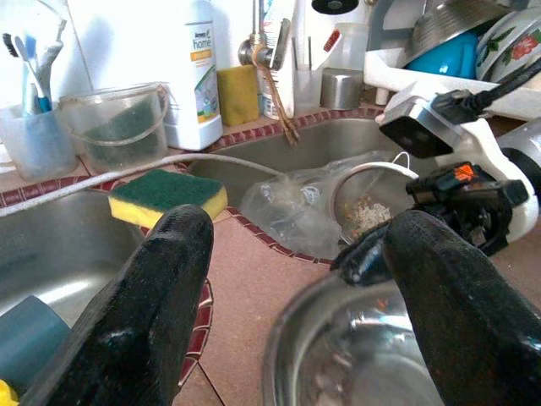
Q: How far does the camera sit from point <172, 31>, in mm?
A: ~404 millimeters
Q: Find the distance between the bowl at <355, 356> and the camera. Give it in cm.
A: ~19.7 centimeters
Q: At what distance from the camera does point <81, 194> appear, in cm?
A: ~39.6 centimeters
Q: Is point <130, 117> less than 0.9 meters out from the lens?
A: yes
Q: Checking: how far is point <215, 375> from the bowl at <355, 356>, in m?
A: ~0.081 meters
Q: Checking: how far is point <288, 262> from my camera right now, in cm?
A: ~27.3 centimeters
